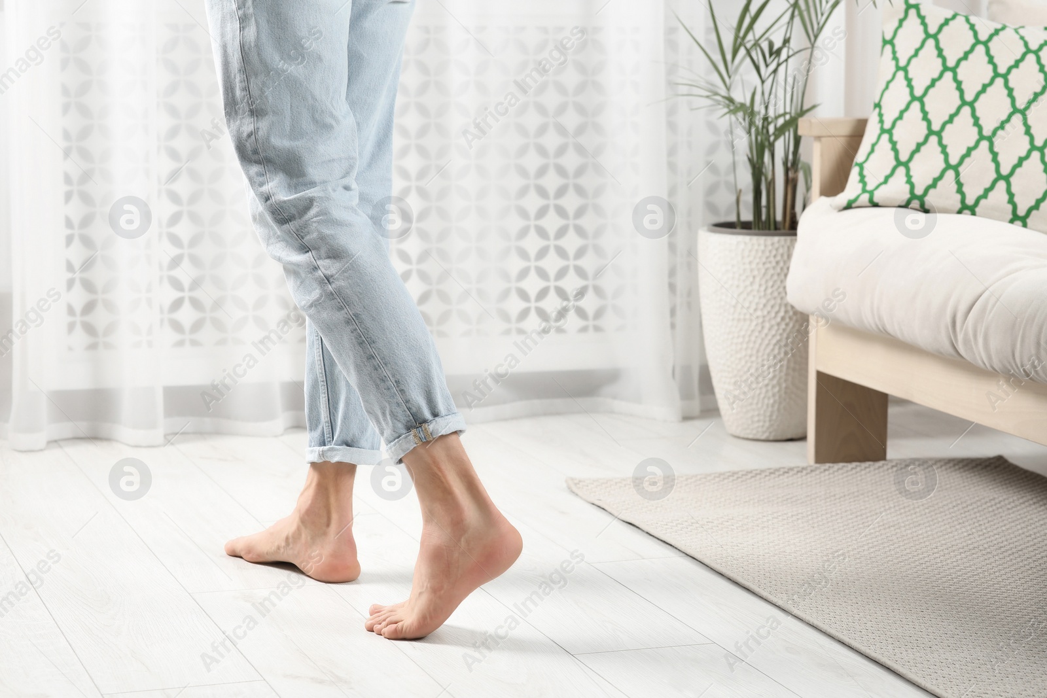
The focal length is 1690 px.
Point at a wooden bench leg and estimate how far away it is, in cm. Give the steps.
Pixel: (844, 420)
Edges: (811, 371), (870, 460)
Apparent size = √((870 − 811)² + (460 − 371)²) = 107 px
True size ≈ 20.1 cm
Distance = focal length × true size ÷ apparent size = 1690 × 20.1 ÷ 107 = 317.5 cm
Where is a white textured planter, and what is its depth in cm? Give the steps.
Pixel: (753, 333)
Edges: (732, 228), (772, 439)
Apparent size = √((772 − 732)² + (439 − 228)²) = 215 px
True size ≈ 42.7 cm
Distance = focal length × true size ÷ apparent size = 1690 × 42.7 ÷ 215 = 335.6 cm
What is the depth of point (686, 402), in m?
3.640
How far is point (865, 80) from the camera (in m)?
3.667
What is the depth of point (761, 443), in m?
3.382
